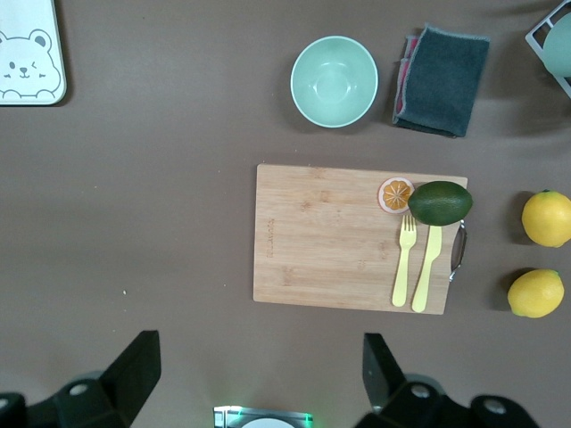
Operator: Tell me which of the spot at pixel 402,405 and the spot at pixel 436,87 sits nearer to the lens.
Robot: The spot at pixel 402,405
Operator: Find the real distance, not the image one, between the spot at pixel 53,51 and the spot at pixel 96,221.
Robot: 27.7 cm
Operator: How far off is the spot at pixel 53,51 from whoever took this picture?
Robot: 53.4 cm
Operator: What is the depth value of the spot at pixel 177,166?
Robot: 56.9 cm
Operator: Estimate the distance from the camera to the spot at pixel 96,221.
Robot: 60.0 cm
